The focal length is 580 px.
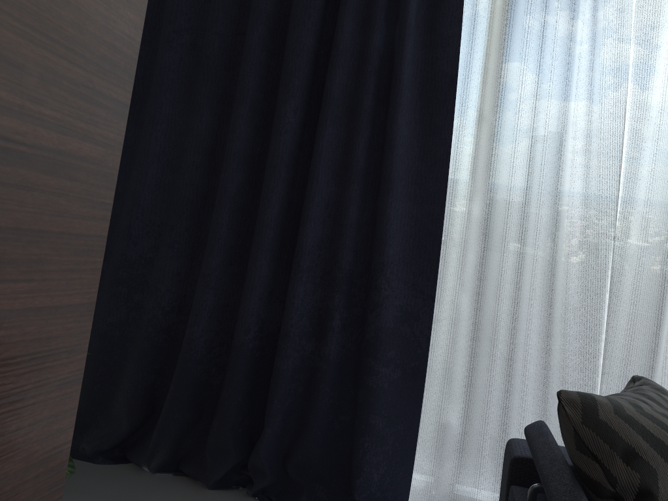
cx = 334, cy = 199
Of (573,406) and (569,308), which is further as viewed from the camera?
(569,308)

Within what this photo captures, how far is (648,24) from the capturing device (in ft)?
6.91

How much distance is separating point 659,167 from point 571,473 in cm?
141

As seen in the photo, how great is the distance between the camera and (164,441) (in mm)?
2206

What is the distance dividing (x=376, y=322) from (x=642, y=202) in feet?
3.45

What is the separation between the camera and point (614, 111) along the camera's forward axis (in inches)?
82.5

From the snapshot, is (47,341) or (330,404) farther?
(330,404)

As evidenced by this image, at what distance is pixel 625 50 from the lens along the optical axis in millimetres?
2110

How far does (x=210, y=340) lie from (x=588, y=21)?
1893mm

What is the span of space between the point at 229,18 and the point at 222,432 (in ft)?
5.41

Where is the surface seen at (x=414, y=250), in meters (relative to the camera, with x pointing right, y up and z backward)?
(0.30, -0.19, -2.15)

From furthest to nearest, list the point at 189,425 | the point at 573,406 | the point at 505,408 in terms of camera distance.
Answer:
1. the point at 189,425
2. the point at 505,408
3. the point at 573,406

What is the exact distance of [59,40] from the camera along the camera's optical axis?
3.00 feet

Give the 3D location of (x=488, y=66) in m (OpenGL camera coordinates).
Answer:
(0.61, 0.52, -2.25)

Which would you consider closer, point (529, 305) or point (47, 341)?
point (47, 341)

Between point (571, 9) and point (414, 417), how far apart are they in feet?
5.27

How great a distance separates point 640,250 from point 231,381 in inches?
61.7

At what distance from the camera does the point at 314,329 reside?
2199mm

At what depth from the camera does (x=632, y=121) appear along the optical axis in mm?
2080

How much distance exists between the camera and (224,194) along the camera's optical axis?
7.44ft

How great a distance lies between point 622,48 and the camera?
2110mm

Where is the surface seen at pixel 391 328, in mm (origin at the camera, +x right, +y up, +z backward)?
(209, -474, -2111)

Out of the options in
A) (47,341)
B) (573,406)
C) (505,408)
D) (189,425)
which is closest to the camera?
(47,341)
